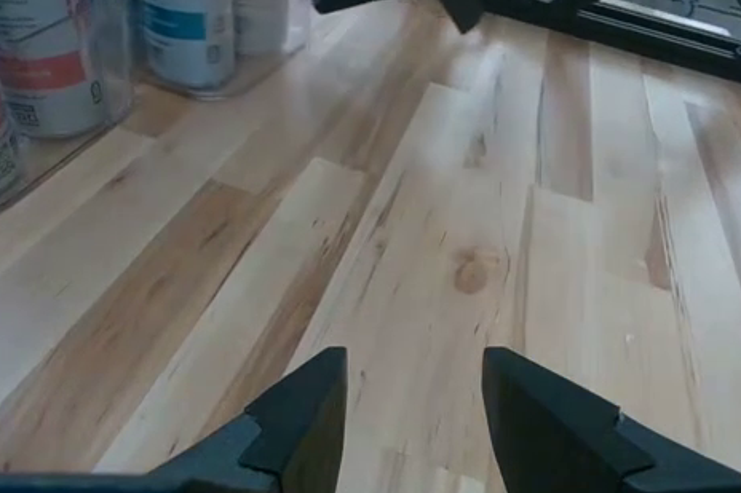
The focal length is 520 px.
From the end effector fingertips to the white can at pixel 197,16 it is 30.2 centimeters.
